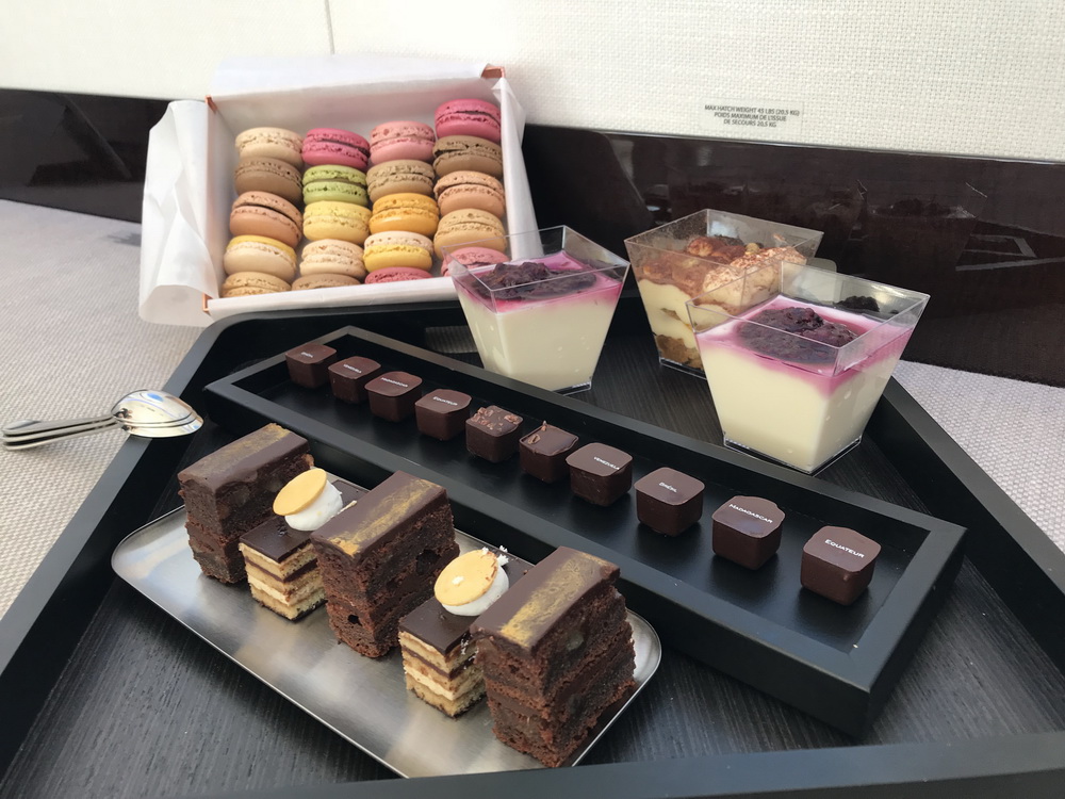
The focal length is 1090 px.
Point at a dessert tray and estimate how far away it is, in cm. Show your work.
Location: (652, 561)
Endpoints: (242, 370), (918, 636)
Apparent size = sqrt((918 - 242)^2 + (636 - 370)^2) = 726 px
Physical size: about 25.7 cm
Distance = focal length * physical size / apparent size = 1090 * 25.7 / 726 = 38.6 cm
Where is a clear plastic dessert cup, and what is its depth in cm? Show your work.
Location: (800, 359)
Endpoints: (715, 402), (928, 295)
Apparent size = sqrt((928 - 715)^2 + (402 - 295)^2) = 238 px
Physical size: about 9.4 cm
Distance = focal length * physical size / apparent size = 1090 * 9.4 / 238 = 43.1 cm
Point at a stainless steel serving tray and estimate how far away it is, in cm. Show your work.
Location: (333, 666)
Endpoints: (112, 564), (576, 760)
Apparent size = sqrt((576 - 112)^2 + (760 - 564)^2) = 504 px
Physical size: about 16.6 cm
Distance = focal length * physical size / apparent size = 1090 * 16.6 / 504 = 35.9 cm
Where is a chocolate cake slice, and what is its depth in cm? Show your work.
Location: (555, 655)
Endpoints: (531, 755), (580, 553)
Apparent size = sqrt((580 - 531)^2 + (755 - 553)^2) = 208 px
Physical size: about 6.2 cm
Distance = focal length * physical size / apparent size = 1090 * 6.2 / 208 = 32.5 cm
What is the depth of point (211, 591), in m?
0.392
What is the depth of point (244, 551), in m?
0.381
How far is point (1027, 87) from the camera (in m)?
0.472
